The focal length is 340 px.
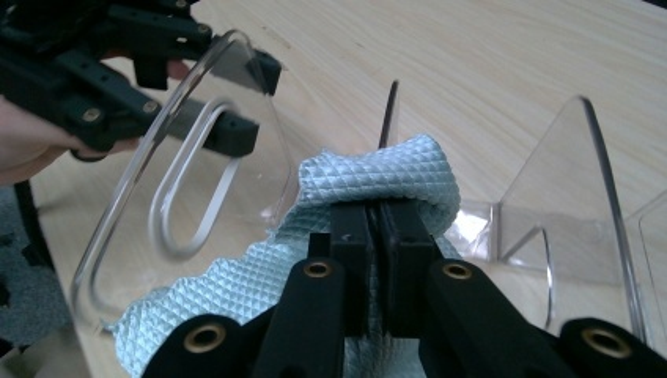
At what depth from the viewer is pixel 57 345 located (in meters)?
0.340

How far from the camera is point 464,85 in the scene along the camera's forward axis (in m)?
0.324

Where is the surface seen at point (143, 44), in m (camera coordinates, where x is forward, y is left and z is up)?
(0.182, 0.101, 0.078)

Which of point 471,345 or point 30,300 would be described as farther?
point 30,300

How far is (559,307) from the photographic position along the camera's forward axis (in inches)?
8.51

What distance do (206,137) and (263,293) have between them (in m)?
0.084

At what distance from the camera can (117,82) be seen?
149mm

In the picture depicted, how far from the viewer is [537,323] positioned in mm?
213

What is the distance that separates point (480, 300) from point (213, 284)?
8.7 centimetres

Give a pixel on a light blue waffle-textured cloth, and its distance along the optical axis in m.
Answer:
(378, 178), 0.095 m

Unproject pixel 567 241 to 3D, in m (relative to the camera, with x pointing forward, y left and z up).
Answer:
(0.237, -0.165, -0.036)

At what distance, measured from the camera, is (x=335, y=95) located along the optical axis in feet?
1.095

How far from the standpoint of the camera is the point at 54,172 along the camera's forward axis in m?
0.317

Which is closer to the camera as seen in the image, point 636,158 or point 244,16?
point 636,158

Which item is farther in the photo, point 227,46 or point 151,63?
point 151,63

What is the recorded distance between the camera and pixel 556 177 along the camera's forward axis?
26.3 centimetres

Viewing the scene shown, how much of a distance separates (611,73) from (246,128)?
1.136 feet

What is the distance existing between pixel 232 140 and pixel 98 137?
0.176 ft
